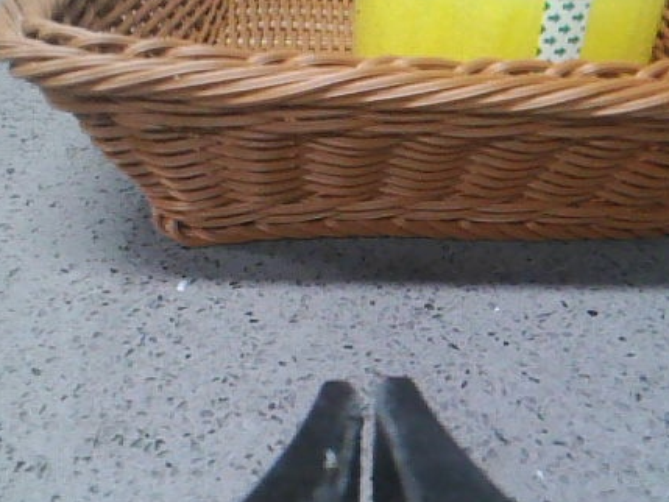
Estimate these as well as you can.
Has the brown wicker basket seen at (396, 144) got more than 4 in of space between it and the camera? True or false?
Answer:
True
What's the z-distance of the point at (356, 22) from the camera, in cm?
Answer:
28 cm
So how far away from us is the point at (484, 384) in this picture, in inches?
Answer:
7 in
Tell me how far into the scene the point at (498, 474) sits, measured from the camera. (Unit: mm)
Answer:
166 mm
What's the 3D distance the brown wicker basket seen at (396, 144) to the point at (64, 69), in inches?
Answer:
3 in
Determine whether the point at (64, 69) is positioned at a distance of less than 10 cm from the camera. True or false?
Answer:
False
